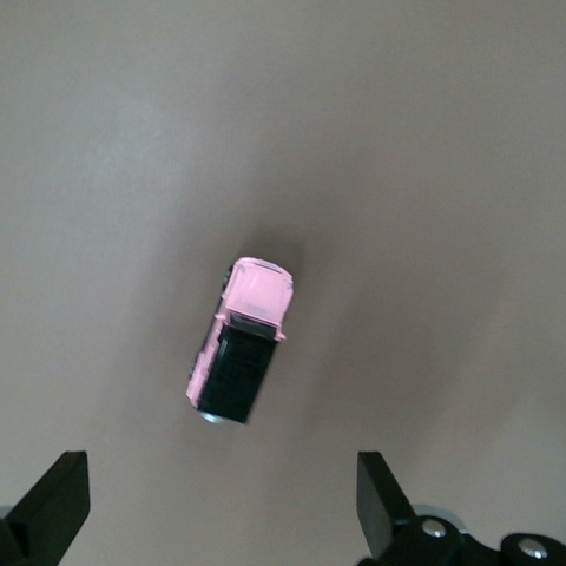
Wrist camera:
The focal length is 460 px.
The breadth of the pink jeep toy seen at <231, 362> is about 5.3cm.
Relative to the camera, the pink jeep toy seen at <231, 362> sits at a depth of 33.6cm.
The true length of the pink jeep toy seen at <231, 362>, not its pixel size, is 12.8cm.
